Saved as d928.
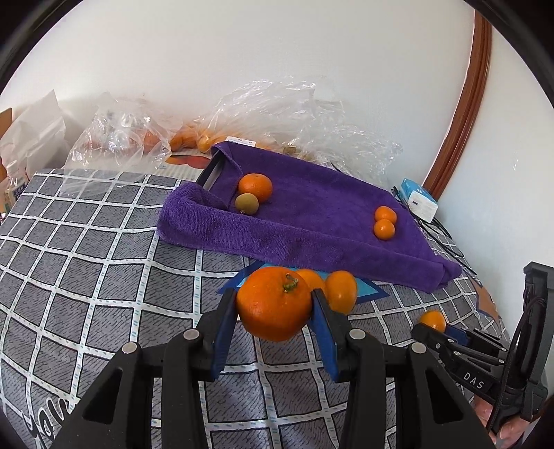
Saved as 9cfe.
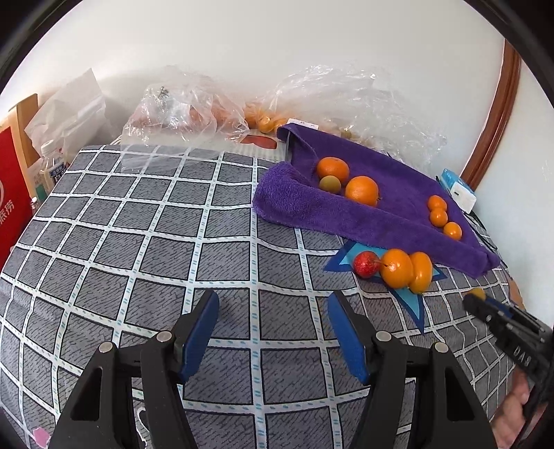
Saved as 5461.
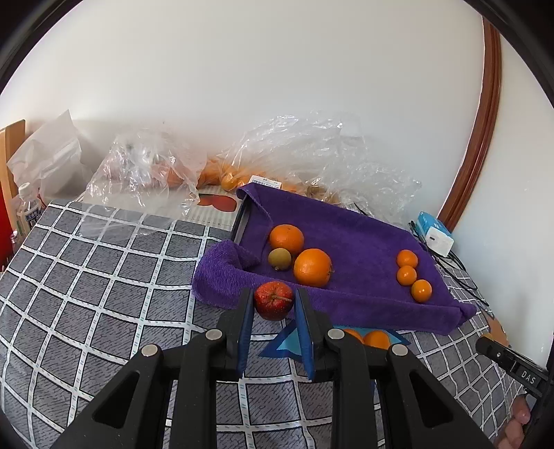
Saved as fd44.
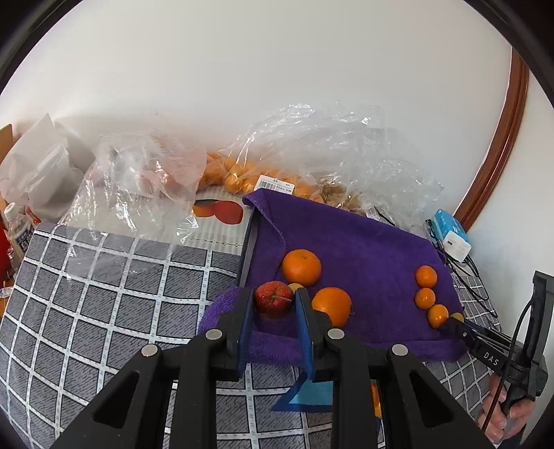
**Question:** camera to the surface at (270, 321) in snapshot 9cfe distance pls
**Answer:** Around 0.125 metres

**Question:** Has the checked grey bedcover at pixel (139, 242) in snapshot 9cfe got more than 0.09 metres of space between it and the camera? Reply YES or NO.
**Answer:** YES

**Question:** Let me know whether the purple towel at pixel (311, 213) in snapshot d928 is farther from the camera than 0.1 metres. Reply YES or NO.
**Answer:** YES

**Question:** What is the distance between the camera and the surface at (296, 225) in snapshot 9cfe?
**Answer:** Around 0.190 metres

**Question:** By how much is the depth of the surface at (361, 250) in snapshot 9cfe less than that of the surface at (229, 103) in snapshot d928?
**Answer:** 0.156 metres

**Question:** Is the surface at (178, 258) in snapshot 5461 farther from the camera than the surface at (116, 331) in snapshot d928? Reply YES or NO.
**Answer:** YES

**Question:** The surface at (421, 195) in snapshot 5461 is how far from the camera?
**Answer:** Around 0.534 metres

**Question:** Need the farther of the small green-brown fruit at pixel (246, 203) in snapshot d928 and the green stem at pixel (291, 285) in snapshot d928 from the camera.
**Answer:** The small green-brown fruit

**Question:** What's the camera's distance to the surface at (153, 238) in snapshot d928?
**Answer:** Around 0.167 metres

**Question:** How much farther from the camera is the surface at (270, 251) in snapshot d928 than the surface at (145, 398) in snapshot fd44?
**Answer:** 0.146 metres

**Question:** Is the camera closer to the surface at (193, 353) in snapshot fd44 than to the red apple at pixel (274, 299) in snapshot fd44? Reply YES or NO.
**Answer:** YES

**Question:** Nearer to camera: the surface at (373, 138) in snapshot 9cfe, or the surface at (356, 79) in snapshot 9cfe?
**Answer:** The surface at (356, 79) in snapshot 9cfe

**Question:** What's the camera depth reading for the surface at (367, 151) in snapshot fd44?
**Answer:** Around 0.356 metres

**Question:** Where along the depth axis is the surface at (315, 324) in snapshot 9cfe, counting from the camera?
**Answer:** Around 0.131 metres

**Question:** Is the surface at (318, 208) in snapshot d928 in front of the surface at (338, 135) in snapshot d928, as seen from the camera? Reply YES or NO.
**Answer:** YES

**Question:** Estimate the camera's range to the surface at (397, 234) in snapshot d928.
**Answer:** Around 0.313 metres

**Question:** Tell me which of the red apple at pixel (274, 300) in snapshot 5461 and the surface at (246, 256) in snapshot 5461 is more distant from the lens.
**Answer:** The surface at (246, 256) in snapshot 5461

